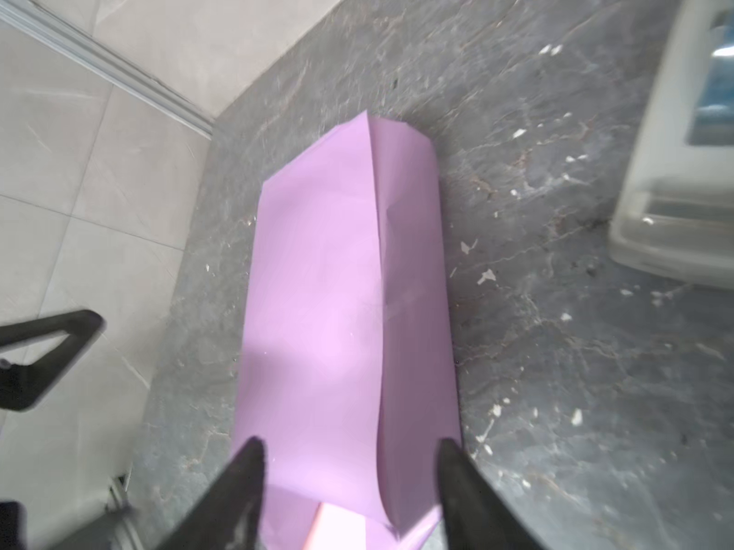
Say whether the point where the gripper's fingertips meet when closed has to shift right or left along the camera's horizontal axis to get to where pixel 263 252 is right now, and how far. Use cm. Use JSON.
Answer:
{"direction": "left", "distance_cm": 7.2}

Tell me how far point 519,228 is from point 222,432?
367 millimetres

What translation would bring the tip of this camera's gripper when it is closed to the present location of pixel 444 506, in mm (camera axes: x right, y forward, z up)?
(27, -8, -10)

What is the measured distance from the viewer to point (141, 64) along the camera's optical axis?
1.925ft

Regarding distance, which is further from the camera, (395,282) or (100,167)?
(100,167)

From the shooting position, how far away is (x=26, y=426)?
48.7 centimetres

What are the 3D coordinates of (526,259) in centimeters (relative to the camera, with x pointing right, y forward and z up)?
(9.2, 18.4, 0.8)

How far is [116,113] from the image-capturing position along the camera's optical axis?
0.591 meters

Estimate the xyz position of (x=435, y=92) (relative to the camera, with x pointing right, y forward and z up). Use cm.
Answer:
(5.6, 26.0, 14.2)

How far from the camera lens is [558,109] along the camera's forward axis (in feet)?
0.628

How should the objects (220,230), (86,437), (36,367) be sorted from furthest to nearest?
1. (86,437)
2. (220,230)
3. (36,367)

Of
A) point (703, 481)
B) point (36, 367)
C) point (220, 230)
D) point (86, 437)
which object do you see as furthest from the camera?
point (86, 437)

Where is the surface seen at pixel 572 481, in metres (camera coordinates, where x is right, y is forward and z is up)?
(0.096, 0.148, -0.090)

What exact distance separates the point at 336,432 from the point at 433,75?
26.8 cm

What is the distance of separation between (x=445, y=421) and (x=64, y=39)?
0.823 metres

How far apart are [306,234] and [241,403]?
114 millimetres

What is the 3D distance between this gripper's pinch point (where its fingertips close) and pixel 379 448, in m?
0.037

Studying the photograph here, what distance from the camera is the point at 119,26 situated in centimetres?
51.1

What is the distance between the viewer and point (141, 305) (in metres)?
0.613

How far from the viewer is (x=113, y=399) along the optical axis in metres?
0.576

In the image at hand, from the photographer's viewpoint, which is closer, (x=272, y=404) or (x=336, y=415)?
(x=336, y=415)

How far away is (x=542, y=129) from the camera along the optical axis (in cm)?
19.5

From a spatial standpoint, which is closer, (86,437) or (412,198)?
(412,198)

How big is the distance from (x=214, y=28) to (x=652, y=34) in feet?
1.888

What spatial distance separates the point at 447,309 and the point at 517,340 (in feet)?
0.142

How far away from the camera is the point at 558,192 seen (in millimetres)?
181

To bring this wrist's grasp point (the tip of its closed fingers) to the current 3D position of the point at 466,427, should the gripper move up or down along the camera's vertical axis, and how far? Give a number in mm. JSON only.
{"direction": "down", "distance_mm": 33}
